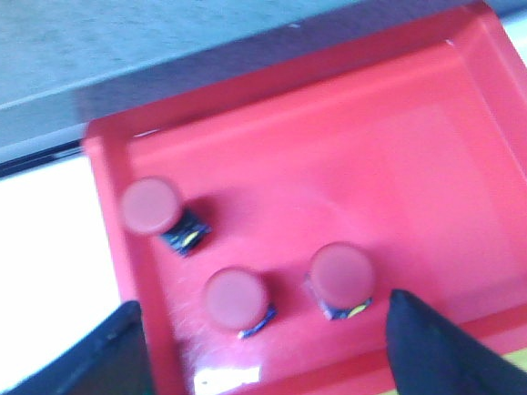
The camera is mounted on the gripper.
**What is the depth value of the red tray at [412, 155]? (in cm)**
~34.6 centimeters

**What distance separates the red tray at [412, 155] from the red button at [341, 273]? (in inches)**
~5.6 inches

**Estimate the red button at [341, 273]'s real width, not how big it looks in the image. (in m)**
~0.036 meters

